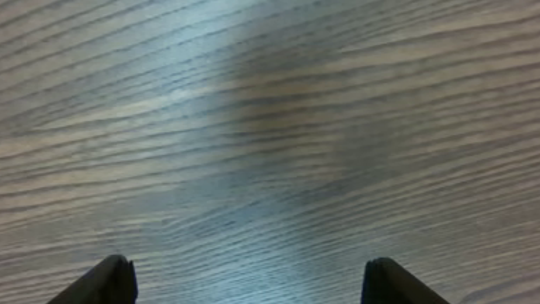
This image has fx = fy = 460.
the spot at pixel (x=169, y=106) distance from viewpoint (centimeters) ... 25.5
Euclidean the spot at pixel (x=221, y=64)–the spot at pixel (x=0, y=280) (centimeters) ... 19.4
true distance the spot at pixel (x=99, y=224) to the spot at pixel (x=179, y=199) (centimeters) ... 5.2
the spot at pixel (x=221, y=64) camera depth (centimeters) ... 25.0
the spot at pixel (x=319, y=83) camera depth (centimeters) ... 25.4
